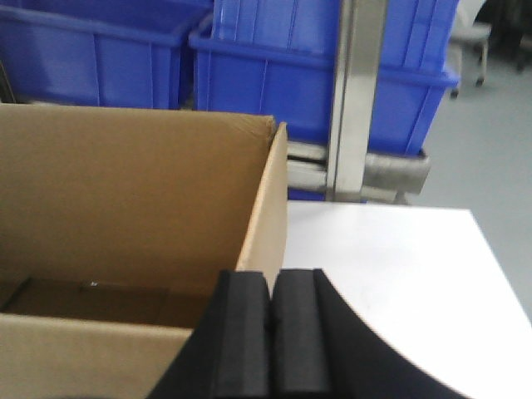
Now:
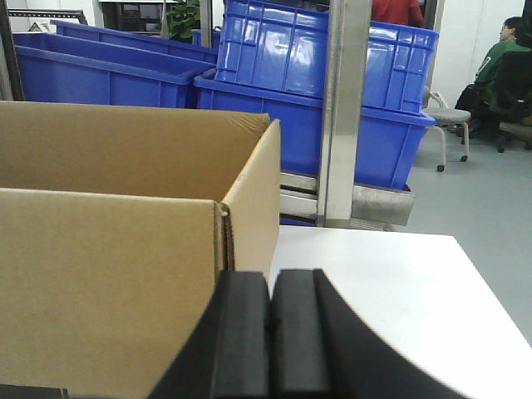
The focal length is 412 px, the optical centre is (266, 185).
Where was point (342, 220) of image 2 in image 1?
[352, 193]
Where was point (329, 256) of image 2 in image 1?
[338, 238]
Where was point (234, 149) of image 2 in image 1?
[236, 154]
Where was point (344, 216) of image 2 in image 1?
[355, 189]
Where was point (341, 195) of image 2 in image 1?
[352, 168]
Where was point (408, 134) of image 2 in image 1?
[428, 95]
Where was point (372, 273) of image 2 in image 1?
[384, 260]
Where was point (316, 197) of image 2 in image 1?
[325, 168]
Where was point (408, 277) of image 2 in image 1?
[421, 264]
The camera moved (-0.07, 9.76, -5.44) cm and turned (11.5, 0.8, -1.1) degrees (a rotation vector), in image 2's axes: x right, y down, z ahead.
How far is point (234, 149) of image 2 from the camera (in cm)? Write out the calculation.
In image 1: (236, 154)
Lens distortion: small
Without the rotation = (236, 154) rotated by (-11.5, -0.8, 1.1) degrees = (230, 236)
Disparity in y = 236 - 149 = 87 px
Pixels from centre = 236 - 185 = 51 px
Depth = (focal length · move down - pixels from centre · move ahead) / disparity = (412 · 9.76 - 51 · (-5.44)) / 87 = (4021.12 - (-277.44)) / 87 = 4298.56 / 87 = 49.4 cm
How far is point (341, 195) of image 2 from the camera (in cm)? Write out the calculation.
In image 1: (352, 168)
Lens distortion: small
Without the rotation = (352, 168) rotated by (-11.5, -0.8, 1.1) degrees = (347, 253)
Disparity in y = 253 - 195 = 58 px
Pixels from centre = 253 - 185 = 68 px
Depth = (focal length · move down - pixels from centre · move ahead) / disparity = (412 · 9.76 - 68 · (-5.44)) / 58 = (4021.12 - (-369.92)) / 58 = 4391.04 / 58 = 75.7 cm
